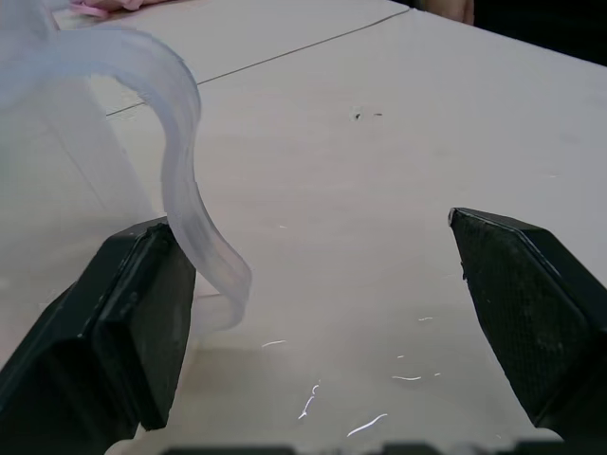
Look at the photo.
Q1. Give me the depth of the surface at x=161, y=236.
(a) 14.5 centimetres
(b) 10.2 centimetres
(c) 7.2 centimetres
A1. c

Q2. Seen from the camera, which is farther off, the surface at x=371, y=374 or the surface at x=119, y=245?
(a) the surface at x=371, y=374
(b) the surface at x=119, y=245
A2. a

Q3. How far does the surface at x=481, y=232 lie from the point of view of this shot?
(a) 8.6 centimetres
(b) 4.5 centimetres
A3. a

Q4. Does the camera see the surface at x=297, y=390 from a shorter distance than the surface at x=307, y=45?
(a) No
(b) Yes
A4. b

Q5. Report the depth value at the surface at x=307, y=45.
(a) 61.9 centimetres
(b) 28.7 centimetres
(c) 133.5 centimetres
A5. b

